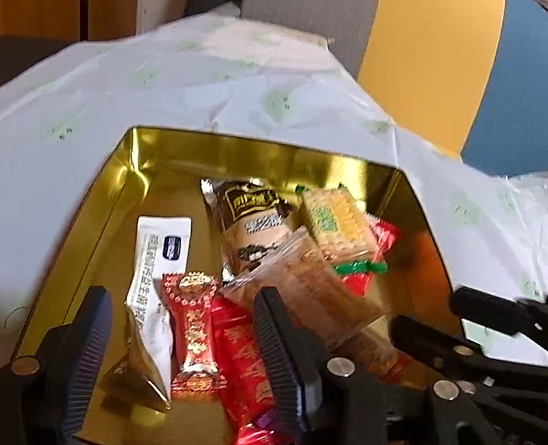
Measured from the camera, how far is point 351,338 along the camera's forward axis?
9.07 inches

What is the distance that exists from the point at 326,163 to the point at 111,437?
0.29 meters

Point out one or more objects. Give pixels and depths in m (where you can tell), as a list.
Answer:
- yellow-green cracker pack (335, 224): 0.308 m
- brown bar (247, 224): 0.285 m
- white cloth (8, 166): 0.305 m
- white sachet (160, 250): 0.273 m
- clear biscuit pack (318, 292)
- gold tin tray (129, 153): 0.324 m

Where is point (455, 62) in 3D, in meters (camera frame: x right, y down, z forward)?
(0.542, -0.427, 0.901)

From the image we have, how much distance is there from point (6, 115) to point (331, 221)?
40.3 cm

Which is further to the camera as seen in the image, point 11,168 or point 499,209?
point 499,209

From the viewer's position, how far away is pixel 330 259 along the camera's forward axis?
11.07 inches

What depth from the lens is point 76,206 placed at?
296 millimetres

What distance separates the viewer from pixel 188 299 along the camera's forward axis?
0.761ft

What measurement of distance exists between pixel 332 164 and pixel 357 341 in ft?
0.60

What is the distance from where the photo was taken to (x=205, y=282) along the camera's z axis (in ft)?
0.80

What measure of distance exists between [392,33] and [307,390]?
104.7 cm

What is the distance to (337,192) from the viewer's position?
0.34m

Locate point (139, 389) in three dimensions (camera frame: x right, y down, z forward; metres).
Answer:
(-0.070, 0.096, 0.185)

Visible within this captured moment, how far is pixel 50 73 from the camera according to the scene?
455 mm

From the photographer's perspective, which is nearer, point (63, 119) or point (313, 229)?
point (313, 229)

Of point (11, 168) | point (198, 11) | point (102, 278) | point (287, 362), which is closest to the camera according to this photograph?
point (287, 362)

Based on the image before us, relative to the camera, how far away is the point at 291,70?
1.923ft
